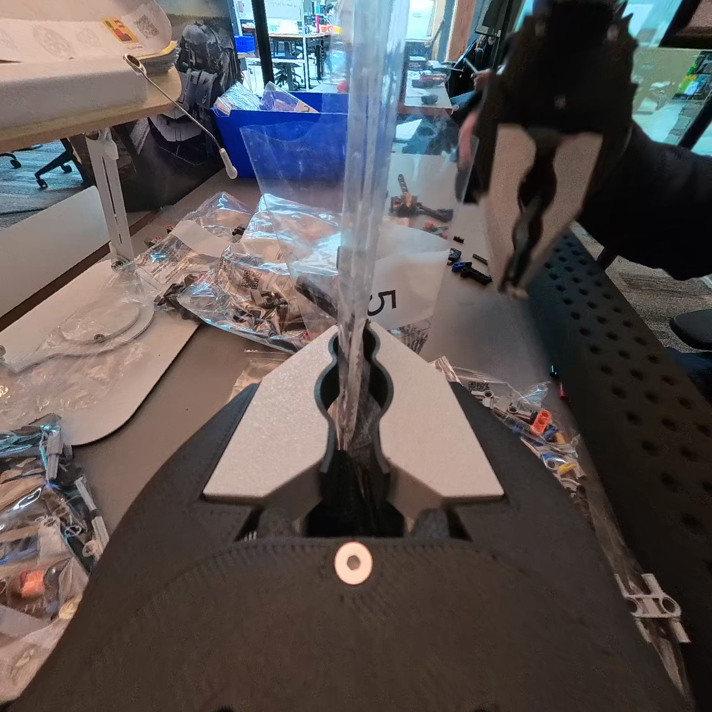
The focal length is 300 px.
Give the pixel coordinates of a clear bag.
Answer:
(369, 154)

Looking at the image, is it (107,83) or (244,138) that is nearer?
(107,83)

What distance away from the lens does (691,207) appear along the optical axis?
302mm

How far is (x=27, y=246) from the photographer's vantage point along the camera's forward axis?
0.382 metres

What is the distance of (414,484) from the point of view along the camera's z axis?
0.215 feet

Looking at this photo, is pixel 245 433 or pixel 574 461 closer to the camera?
pixel 245 433

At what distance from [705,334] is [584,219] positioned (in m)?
0.307

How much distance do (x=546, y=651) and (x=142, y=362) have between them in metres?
0.297

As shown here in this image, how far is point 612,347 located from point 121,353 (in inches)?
16.44

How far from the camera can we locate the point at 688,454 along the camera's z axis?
0.633 ft

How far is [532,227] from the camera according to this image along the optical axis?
0.203m

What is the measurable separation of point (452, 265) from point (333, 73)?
25.4 cm

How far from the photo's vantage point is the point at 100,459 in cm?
19.9

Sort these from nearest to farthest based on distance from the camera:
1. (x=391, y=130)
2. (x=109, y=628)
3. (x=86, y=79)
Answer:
(x=109, y=628), (x=391, y=130), (x=86, y=79)

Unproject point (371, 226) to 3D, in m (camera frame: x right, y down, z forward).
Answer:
(0.005, -0.040, 0.093)

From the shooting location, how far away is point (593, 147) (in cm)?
18.5

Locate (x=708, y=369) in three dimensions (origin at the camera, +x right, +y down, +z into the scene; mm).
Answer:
(472, 19, 400)

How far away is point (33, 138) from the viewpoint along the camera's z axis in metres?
0.175
